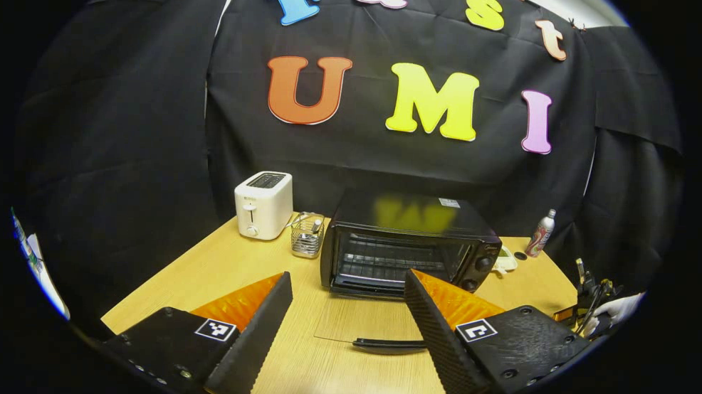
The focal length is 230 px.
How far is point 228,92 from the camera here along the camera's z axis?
68.0 centimetres

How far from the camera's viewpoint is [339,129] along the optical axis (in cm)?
74.5

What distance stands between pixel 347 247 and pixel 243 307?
41.8 cm

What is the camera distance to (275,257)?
515 mm

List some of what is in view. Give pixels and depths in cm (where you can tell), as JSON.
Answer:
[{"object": "handle", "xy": [391, 345], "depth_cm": 29.2}, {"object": "wire basket", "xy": [307, 235]}, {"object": "can", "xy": [541, 233], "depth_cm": 51.0}, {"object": "white toaster", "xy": [263, 205], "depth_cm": 52.4}, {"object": "black electric oven", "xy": [409, 244]}]

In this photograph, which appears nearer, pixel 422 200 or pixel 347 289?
pixel 347 289

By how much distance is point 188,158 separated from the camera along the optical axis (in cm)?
65.6

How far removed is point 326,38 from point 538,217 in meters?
1.204

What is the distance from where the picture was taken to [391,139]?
0.743 metres

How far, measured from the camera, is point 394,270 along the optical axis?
1.504 ft

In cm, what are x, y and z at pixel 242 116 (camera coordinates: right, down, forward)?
(-40.1, -32.9, 71.8)

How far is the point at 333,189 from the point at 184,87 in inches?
27.58

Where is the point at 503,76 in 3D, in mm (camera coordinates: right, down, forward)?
(586, -511, 605)

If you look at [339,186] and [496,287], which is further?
[339,186]

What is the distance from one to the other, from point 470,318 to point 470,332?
0.72 inches

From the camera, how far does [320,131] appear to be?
74.9cm

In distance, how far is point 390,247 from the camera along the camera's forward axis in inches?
21.03
